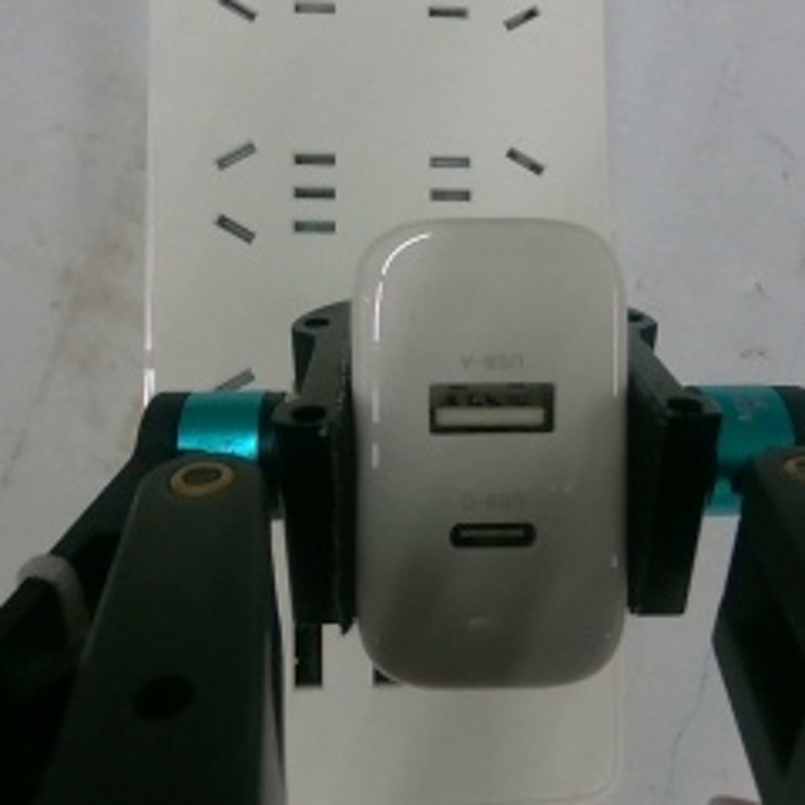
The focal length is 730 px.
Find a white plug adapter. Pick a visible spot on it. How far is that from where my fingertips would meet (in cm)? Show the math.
Where the fingertips would meet: pixel (466, 443), depth ≈ 11.2 cm
White plug adapter: pixel (491, 310), depth ≈ 8.8 cm
Forward = object depth − fingertip depth = 8.8 − 11.2 = -2.4 cm
Right of the fingertips ≈ 0.1 cm
Down from the fingertips ≈ -1.7 cm
Straight-line distance = √(forward² + right² + down²) = √((-2.4)² + 0.1² + (-1.7)²) = 2.9 cm
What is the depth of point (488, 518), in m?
0.09
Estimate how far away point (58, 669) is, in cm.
6.2
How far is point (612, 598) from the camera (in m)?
0.09
